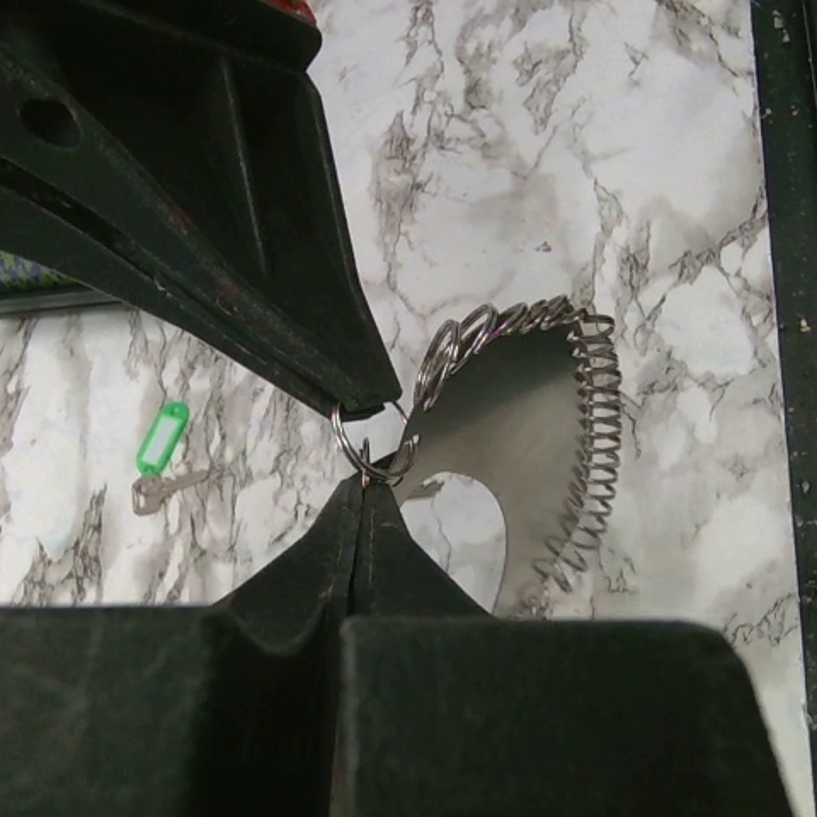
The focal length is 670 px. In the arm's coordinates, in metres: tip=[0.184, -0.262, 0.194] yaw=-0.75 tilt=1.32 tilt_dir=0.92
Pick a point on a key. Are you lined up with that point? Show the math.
Key: pixel (154, 489)
Where the gripper would land if lowered vertically: (535, 610)
Offset right in the image ≈ -0.221 m
Offset up in the image ≈ 0.083 m
Image right, in the arm's axes = (cos(yaw), sin(yaw)) = (cos(-0.75), sin(-0.75)) = (0.732, -0.682)
Image up, in the arm's axes = (-sin(yaw), cos(yaw)) = (0.682, 0.732)
Move = offset right × image right + offset up × image up = -0.221 × (0.732, -0.682) + 0.083 × (0.682, 0.732) = (-0.105, 0.211) m
New position = tip + move = (0.184, -0.262) + (-0.105, 0.211) = (0.079, -0.051) m
Distance to move = √((-0.105)² + 0.211²) = 0.236 m
Lined up (within 0.02 m)? 0.236 ≥ 0.02, so no
